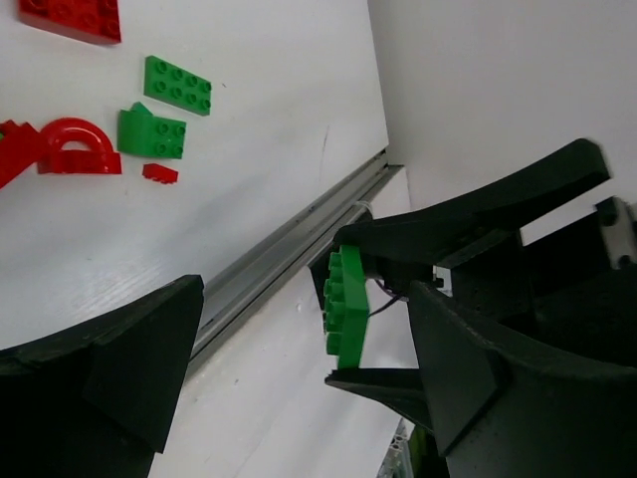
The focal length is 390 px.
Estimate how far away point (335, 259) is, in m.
0.199
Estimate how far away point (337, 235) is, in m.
0.206
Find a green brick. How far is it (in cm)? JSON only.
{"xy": [169, 84], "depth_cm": 33.0}
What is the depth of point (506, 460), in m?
0.073
